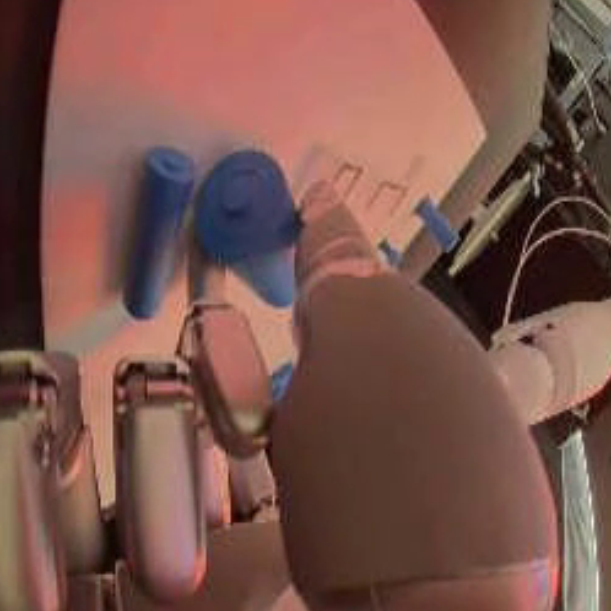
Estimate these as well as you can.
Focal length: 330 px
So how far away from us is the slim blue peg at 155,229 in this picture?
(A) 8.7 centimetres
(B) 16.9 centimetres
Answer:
(A) 8.7 centimetres
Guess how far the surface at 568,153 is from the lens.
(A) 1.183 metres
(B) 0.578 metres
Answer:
(B) 0.578 metres
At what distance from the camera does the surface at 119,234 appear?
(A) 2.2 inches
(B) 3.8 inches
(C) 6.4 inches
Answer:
(B) 3.8 inches
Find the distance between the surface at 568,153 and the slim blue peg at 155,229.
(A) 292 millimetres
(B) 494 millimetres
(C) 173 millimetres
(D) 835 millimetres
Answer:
(D) 835 millimetres
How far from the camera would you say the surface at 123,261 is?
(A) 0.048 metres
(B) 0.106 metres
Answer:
(B) 0.106 metres
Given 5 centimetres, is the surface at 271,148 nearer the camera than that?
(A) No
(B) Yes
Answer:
(A) No
